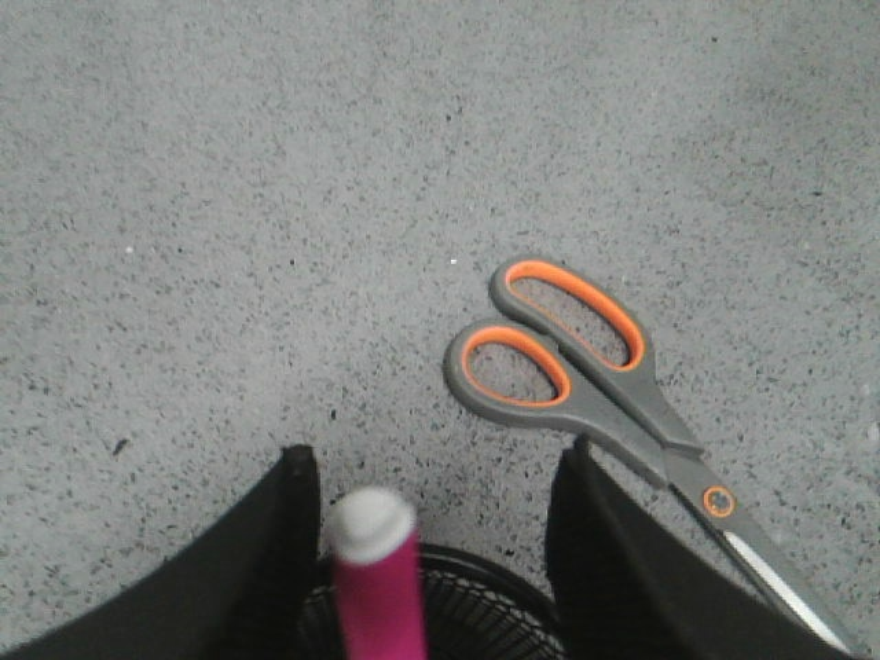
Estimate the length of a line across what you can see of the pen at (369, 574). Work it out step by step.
True span ≈ 1.7 cm
Endpoints: (333, 577), (420, 571)
Span in the image = √((420 - 333)² + (577 - 571)²) = 87 px
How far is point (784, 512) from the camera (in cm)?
25.3
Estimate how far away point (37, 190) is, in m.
0.297
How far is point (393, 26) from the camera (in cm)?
38.8
